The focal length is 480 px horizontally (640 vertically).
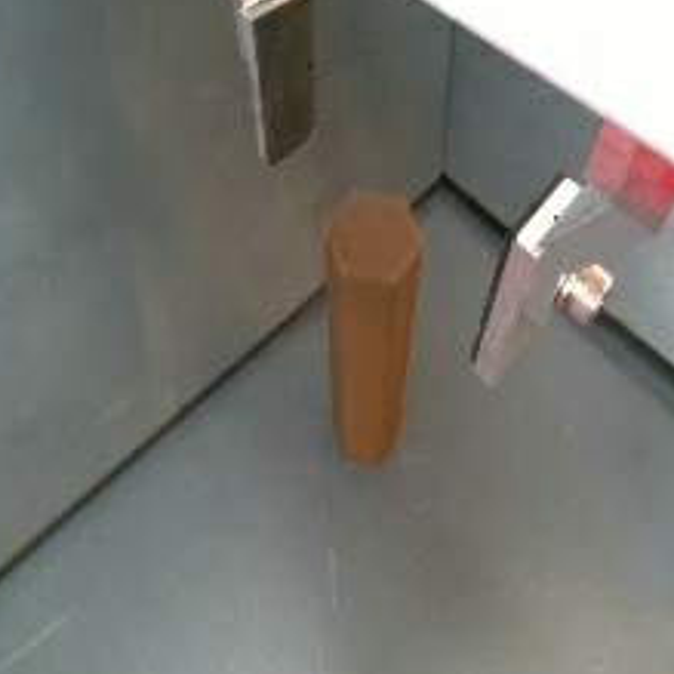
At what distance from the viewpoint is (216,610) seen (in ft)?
0.66

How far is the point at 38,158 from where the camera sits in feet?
0.65

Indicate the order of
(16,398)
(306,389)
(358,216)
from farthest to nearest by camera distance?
1. (306,389)
2. (16,398)
3. (358,216)

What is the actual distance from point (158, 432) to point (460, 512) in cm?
14.5

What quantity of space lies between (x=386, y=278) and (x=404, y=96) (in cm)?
16.7

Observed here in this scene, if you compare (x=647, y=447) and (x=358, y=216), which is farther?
(x=647, y=447)

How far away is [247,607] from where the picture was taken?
20.1 centimetres

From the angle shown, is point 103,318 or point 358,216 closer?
point 358,216

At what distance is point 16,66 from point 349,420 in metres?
0.17

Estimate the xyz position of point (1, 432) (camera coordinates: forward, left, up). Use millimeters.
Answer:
(198, 137, -29)

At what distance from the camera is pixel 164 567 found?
0.684 feet

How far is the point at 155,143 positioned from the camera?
0.22 metres

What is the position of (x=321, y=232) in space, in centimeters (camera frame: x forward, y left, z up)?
(26.5, 0.8, 4.3)

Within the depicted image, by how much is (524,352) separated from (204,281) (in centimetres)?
16.8

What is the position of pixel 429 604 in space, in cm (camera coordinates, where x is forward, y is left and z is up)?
(19.9, -3.8, -8.3)

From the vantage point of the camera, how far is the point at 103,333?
0.21 metres

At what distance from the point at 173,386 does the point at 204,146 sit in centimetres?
8.8

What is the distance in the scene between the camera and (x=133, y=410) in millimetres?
223

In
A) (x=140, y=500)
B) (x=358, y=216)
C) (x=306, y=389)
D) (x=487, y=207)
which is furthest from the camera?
(x=487, y=207)

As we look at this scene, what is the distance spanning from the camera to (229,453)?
0.23m

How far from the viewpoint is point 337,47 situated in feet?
0.83

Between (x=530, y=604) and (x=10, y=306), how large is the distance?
233mm
